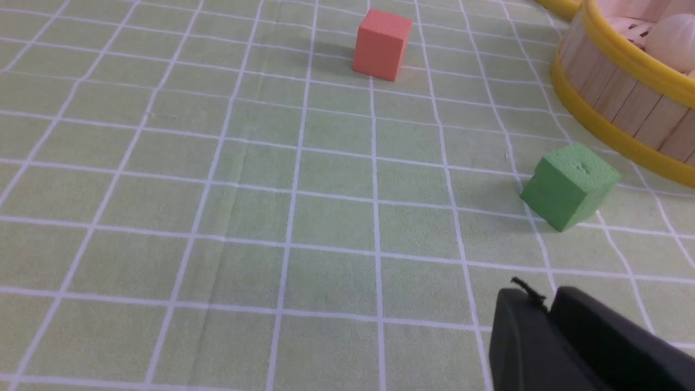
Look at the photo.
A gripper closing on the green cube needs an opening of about 5 cm.
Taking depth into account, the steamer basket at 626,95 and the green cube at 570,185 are 12 cm apart.
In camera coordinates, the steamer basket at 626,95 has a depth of 36 cm.
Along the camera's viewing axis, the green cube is 29 cm out.
